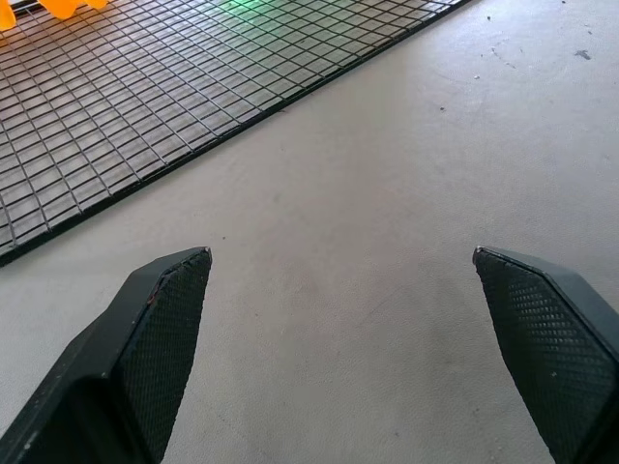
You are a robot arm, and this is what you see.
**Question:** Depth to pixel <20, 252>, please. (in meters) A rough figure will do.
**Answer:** That's 0.14 m.

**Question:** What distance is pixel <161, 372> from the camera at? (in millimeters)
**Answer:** Roughly 69 mm from the viewpoint.

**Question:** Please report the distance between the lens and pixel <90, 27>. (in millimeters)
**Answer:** Maybe 268 mm.

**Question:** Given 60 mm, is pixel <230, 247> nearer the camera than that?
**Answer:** nope

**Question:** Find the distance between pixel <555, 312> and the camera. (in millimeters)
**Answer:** Maybe 69 mm.

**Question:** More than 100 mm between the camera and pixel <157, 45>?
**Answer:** yep

